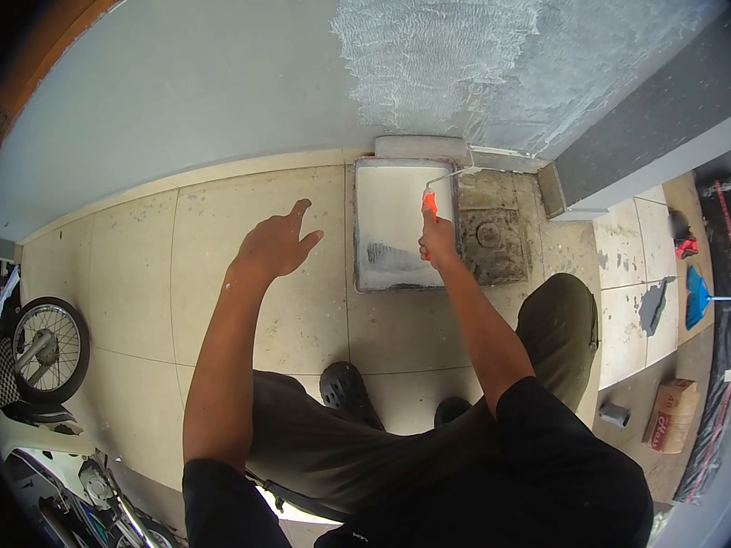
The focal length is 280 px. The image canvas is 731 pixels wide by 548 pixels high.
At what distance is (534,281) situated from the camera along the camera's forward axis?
742mm

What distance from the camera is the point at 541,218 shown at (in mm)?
750

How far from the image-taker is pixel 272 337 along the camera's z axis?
74.6 centimetres

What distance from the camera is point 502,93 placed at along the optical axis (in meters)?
0.44

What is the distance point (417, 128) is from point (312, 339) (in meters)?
0.61

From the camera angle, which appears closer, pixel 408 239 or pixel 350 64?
pixel 350 64

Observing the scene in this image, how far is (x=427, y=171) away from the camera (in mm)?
735

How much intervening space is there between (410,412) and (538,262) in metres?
0.59

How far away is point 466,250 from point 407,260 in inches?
7.13

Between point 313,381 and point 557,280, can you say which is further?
point 313,381

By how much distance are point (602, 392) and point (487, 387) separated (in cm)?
90.9

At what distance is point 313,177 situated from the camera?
78.0 cm

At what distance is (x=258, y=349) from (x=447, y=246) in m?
0.59

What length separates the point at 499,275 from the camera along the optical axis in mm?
746

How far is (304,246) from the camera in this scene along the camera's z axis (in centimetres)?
39.6

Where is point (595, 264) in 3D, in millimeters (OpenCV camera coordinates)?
(798, -31, 736)

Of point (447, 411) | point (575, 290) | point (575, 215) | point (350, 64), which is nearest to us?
point (350, 64)

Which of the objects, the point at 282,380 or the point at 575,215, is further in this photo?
the point at 575,215

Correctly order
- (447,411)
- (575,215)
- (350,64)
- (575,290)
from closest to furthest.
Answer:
(350,64) → (575,290) → (447,411) → (575,215)

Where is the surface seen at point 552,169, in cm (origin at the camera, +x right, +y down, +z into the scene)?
(56.7, -32.4, 67.7)

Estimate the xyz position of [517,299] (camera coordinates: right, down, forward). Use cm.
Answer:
(44.5, 7.6, 73.9)

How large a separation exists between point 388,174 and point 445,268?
1.248 feet

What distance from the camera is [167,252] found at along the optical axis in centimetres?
77.7
